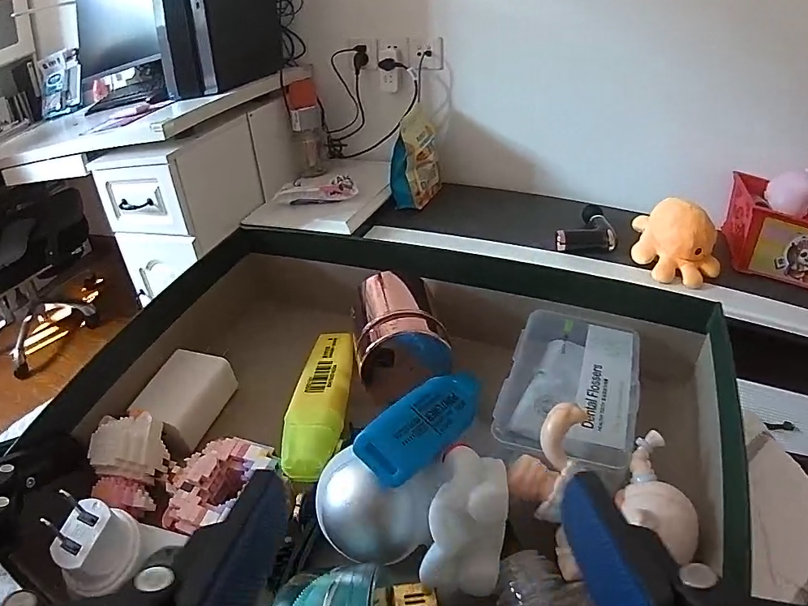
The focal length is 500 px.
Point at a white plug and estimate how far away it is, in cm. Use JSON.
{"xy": [93, 540], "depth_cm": 13.3}
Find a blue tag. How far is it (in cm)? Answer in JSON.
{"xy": [418, 427], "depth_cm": 17.0}
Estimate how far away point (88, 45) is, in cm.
112.8
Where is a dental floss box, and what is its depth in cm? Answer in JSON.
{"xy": [569, 390], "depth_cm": 20.9}
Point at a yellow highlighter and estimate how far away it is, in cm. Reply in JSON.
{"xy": [316, 414], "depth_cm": 21.2}
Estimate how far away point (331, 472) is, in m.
0.17
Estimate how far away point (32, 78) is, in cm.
144.3
